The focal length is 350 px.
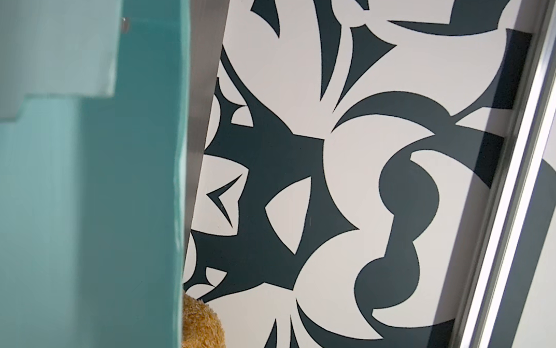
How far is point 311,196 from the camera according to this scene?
1.917ft

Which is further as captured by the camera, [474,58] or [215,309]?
[215,309]

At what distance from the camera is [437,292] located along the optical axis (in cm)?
58.5

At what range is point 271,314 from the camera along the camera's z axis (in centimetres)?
59.8

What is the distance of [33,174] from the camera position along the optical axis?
106mm

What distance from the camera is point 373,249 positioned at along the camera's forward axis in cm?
58.7

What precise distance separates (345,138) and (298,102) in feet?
0.284

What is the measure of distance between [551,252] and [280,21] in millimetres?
463

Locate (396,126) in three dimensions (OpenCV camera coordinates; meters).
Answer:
(0.158, -0.063, 0.571)

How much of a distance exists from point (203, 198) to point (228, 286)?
148 millimetres

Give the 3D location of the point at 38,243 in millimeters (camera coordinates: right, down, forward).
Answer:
(-87, 24, 109)

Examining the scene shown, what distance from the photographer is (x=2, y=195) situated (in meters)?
0.105

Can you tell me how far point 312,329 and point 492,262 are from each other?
0.253 meters

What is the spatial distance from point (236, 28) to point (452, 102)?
0.321 meters

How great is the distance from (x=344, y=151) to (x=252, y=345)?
0.336m

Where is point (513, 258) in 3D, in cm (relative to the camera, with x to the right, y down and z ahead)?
(29.6, 10.6, 57.0)

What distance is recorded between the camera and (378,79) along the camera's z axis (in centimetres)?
56.6

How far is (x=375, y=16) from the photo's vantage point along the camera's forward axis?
22.01 inches

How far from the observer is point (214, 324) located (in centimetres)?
41.3

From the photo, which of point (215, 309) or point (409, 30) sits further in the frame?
point (215, 309)
